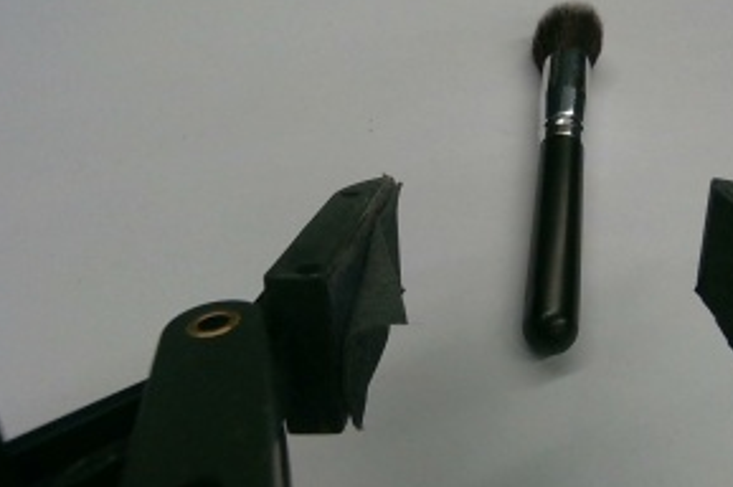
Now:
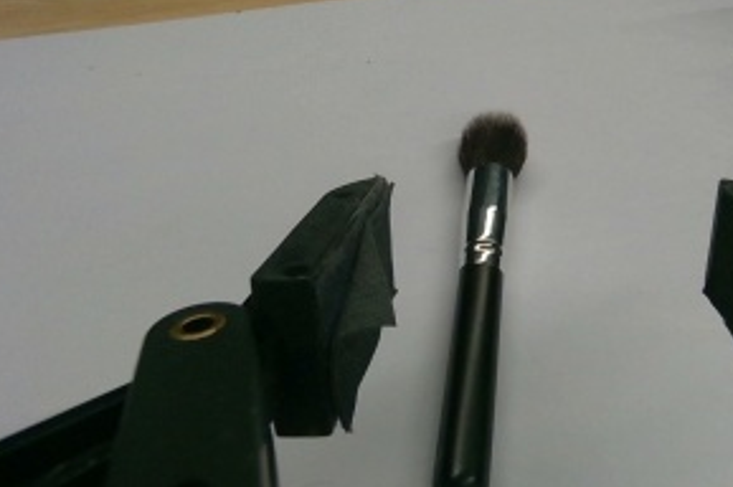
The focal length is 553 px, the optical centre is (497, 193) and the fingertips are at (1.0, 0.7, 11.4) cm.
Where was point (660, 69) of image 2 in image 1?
out of view
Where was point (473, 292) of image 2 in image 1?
[556, 162]
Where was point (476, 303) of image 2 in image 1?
[561, 172]
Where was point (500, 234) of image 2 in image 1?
[581, 111]
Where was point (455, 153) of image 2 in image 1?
[529, 47]
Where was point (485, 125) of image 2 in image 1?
[562, 14]
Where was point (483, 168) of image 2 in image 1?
[560, 53]
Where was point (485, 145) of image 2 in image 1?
[562, 34]
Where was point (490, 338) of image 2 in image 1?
[576, 206]
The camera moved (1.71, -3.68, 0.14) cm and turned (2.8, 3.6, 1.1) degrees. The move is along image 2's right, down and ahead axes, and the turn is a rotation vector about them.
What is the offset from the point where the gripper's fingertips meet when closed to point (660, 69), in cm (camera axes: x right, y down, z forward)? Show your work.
Same point in image 1: out of view, so can't triangulate
Depth by eye ≈ 34.1 cm
Right of the camera = (x − centre x) × depth / focal length = (660 − 497) × 34.1 / 553 = 10.1 cm
Down from the camera = (y − centre y) × depth / focal length = (69 − 193) × 34.1 / 553 = -7.6 cm
From the fingertips = (right, down, depth) − fingertips = (10.1, -7.6, 34.1) − (1.0, 0.7, 11.4) = (9.1, -8.3, 22.7) cm
Would closing now pinch that exact spot? no
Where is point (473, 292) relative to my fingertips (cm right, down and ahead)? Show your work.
Same point in image 1: (556, 162)
Lens distortion: small
Without the rotation = (556, 162) rotated by (-2.8, -3.6, -1.1) degrees = (521, 188)
Disparity in y = 188 − 292 = -104 px
Pixels from centre = 188 − 193 = -5 px
Depth = (focal length × move down − pixels from centre × move ahead) / disparity = (553 × (-3.68) − (-5) × 0.14) / (-104) = (-2035.04 − (-0.7)) / (-104) = -2034.34 / (-104) = 19.6 cm
Right of the camera = (x − centre x) × depth / focal length = (473 − 497) × 19.6 / 553 = -0.9 cm
Down from the camera = (y − centre y) × depth / focal length = (292 − 193) × 19.6 / 553 = 3.5 cm
From the fingertips = (right, down, depth) − fingertips = (-0.9, 3.5, 19.6) − (1.0, 0.7, 11.4) = (-1.9, 2.8, 8.2) cm
Would closing now pinch that exact spot? no
